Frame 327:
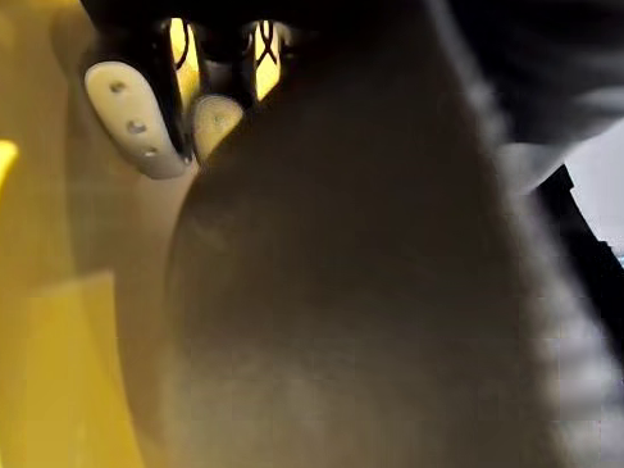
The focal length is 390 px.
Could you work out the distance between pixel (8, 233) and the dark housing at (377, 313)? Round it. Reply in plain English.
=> Pixel (8, 233) and the dark housing at (377, 313) are 11 centimetres apart.
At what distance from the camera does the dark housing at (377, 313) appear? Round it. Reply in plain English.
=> Measured from the camera, the dark housing at (377, 313) is 6 centimetres away.
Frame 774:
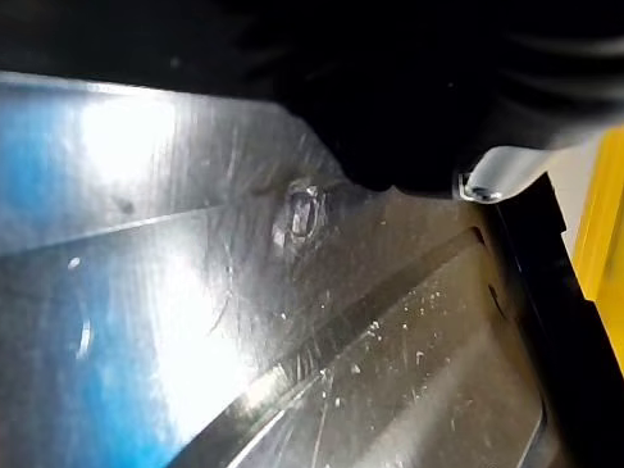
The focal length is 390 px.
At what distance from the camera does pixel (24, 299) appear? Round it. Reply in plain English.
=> The distance between the camera and pixel (24, 299) comes out to 7 centimetres.
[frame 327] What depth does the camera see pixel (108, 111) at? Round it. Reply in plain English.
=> In camera coordinates, pixel (108, 111) has a depth of 9 centimetres.
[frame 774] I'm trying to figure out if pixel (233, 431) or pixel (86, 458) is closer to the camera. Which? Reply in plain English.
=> Comparing pixel (233, 431) and pixel (86, 458), the smaller distance from the camera belongs to pixel (86, 458).
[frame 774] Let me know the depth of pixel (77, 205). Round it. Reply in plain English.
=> The range from the camera to pixel (77, 205) is 8 centimetres.
